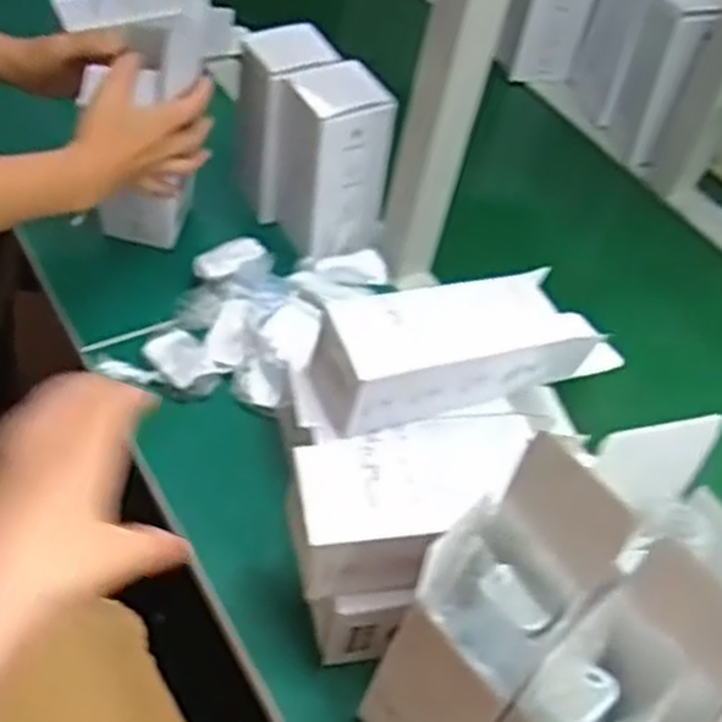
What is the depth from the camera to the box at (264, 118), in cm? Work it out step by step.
Edge pixels: (315, 26), (246, 198)
True size across the line of sight ≈ 17.5 cm
Size in pixels = √((315 - 246)² + (198 - 26)²) = 185 px
Focal length ≈ 940 px
Depth = focal length · true size / size in pixels = 940 · 17.5 / 185 = 88.9 cm
